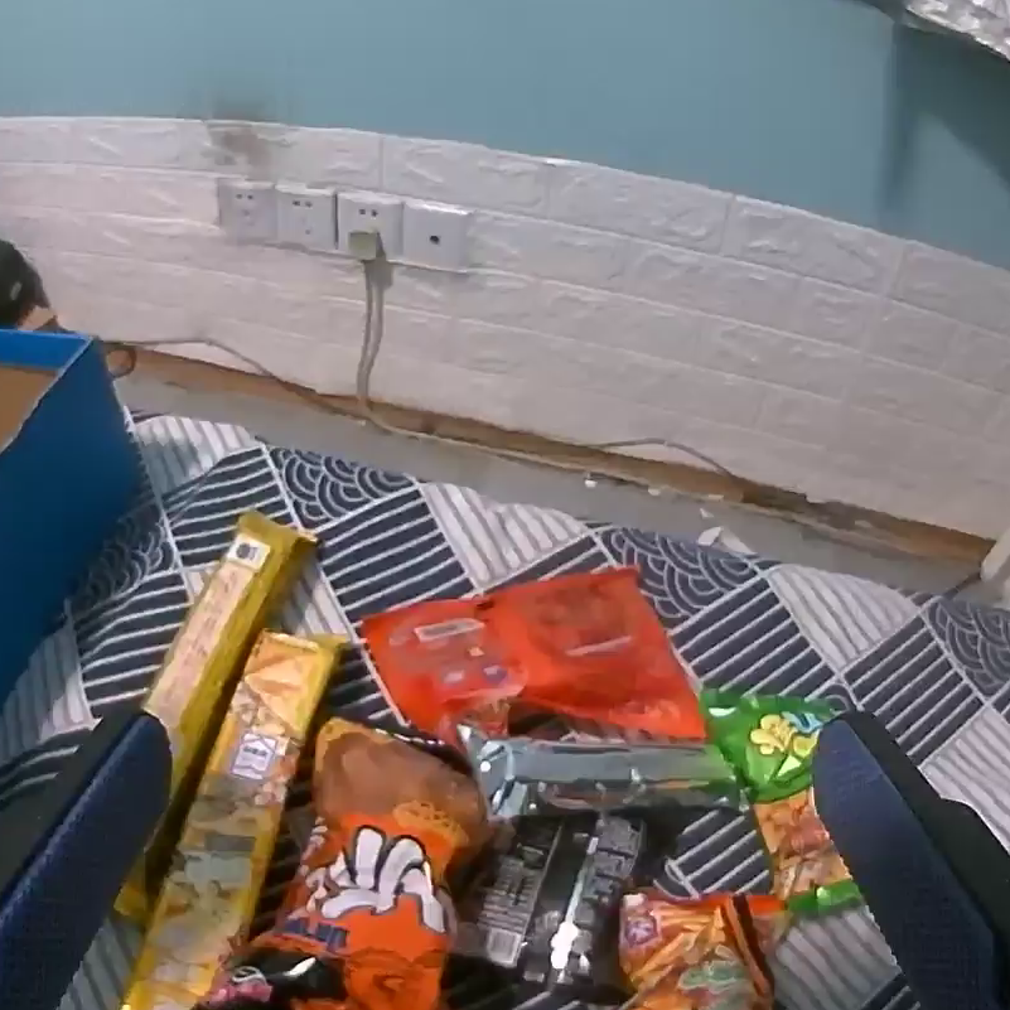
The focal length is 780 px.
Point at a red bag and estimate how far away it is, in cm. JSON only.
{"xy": [579, 643], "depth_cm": 38.9}
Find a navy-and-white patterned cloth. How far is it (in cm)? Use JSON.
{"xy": [985, 695], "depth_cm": 39.4}
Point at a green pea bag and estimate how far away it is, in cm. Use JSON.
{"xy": [768, 734], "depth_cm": 34.2}
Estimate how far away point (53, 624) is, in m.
0.383
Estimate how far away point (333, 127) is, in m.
0.820
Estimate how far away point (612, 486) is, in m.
1.035
